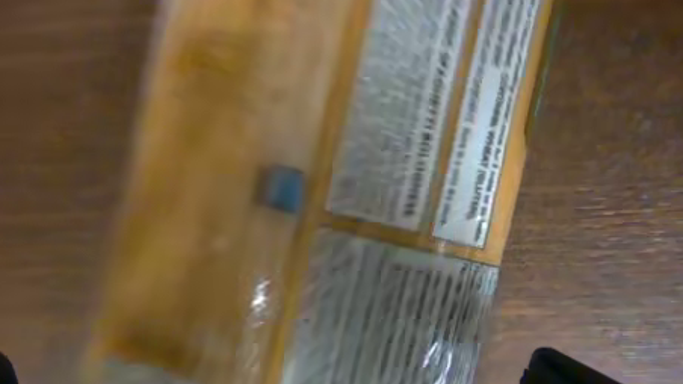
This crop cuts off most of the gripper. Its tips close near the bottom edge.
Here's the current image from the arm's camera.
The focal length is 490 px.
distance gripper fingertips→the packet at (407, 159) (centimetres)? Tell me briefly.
Looks like 4.9 centimetres.
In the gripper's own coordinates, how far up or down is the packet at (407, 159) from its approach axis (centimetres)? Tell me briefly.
Move 3.8 centimetres up.
